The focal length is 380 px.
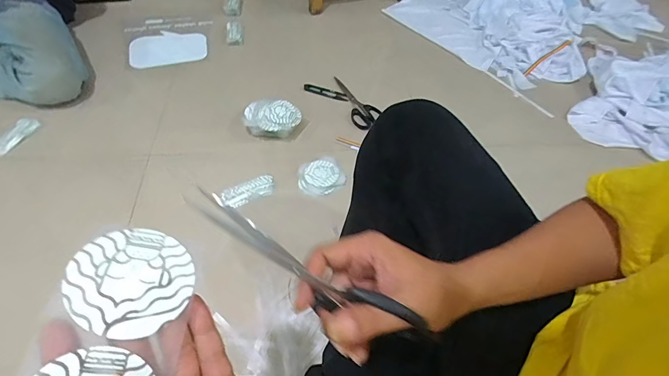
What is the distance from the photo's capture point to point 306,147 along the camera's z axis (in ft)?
2.732

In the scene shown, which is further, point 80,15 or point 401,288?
point 80,15

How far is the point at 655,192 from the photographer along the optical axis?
31.0 centimetres

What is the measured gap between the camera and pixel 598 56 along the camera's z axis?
1031 mm

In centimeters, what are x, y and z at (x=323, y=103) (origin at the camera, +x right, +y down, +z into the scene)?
(-2.7, -20.2, 89.9)

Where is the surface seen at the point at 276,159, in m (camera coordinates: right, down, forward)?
(-0.123, -0.060, 0.793)

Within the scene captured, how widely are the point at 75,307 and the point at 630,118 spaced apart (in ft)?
3.596

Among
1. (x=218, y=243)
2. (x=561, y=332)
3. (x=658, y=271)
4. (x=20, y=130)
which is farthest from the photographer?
(x=20, y=130)

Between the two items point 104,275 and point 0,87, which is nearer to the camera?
point 104,275

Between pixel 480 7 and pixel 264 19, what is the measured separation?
2.167 ft

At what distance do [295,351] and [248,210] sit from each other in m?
0.278

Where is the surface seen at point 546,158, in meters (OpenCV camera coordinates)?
(0.480, -0.067, 0.851)

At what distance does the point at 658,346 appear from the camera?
0.842 feet

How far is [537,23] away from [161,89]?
1.067 metres

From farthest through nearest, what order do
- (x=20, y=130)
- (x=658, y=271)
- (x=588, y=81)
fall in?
(x=588, y=81), (x=20, y=130), (x=658, y=271)

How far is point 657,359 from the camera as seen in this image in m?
0.255

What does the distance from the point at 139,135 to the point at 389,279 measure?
0.742 m

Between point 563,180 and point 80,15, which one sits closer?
point 563,180

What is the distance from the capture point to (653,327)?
26.4 centimetres

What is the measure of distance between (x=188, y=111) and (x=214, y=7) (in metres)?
0.498

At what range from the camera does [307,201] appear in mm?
747

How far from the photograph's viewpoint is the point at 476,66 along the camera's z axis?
3.392 feet

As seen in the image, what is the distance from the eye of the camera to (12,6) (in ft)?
2.878
